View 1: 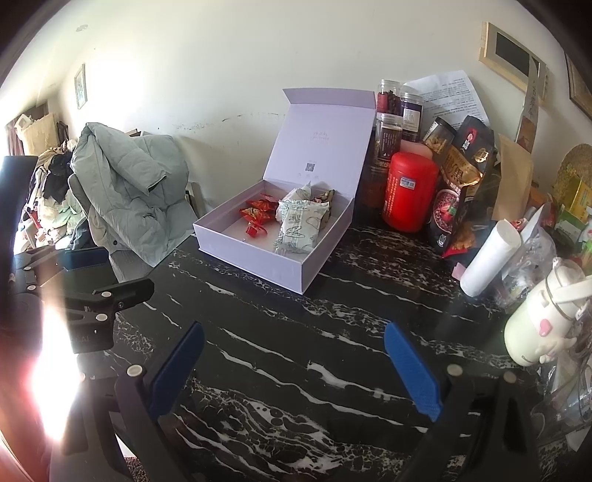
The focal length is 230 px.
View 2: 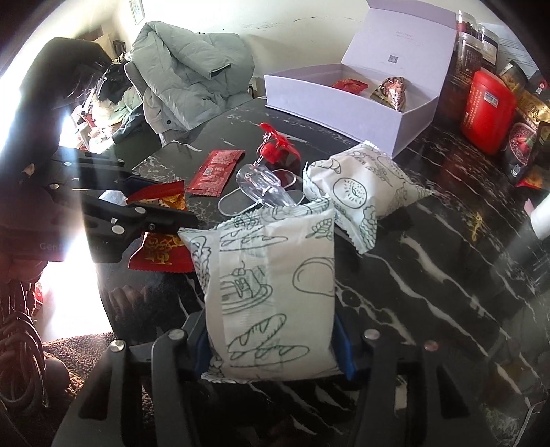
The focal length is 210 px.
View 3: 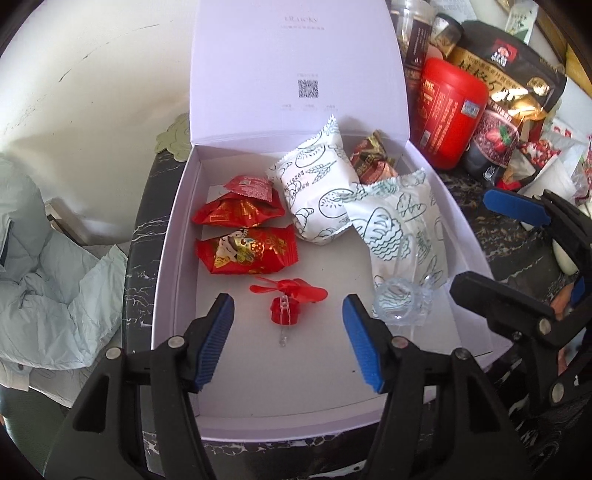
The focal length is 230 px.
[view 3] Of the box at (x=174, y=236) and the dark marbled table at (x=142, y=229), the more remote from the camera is the dark marbled table.
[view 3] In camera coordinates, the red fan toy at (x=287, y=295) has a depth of 0.144 m.
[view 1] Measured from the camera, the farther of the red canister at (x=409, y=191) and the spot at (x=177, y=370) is the red canister at (x=409, y=191).
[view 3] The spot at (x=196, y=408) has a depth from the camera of 0.112 m.
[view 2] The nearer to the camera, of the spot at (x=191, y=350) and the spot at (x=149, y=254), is the spot at (x=191, y=350).
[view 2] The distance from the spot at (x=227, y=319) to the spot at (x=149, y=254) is 0.097 m.
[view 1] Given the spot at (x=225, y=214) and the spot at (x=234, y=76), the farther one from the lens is the spot at (x=234, y=76).
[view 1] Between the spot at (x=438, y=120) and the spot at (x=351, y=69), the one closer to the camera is the spot at (x=438, y=120).
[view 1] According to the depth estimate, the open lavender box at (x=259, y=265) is 0.342 m from the camera.
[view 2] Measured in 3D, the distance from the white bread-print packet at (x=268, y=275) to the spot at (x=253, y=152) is 0.185 m.
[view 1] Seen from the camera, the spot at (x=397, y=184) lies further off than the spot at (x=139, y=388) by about 0.338 m.
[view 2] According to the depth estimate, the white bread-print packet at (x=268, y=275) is 0.084 m from the camera.
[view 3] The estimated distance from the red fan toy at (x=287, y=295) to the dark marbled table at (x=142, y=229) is 0.170 m.
